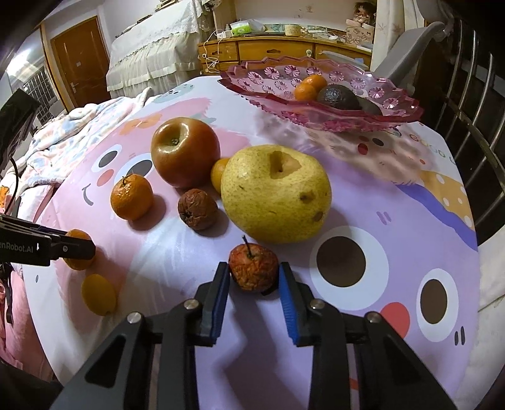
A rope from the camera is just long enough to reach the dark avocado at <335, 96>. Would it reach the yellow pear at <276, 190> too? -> Yes
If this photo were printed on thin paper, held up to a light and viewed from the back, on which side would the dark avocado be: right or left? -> Left
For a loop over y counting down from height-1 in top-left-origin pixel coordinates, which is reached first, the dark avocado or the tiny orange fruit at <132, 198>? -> The tiny orange fruit
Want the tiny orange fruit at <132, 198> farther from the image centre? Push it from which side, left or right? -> Right
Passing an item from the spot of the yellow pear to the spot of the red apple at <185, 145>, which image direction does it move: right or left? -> Left
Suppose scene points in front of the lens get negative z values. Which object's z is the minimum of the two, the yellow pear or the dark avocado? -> The dark avocado
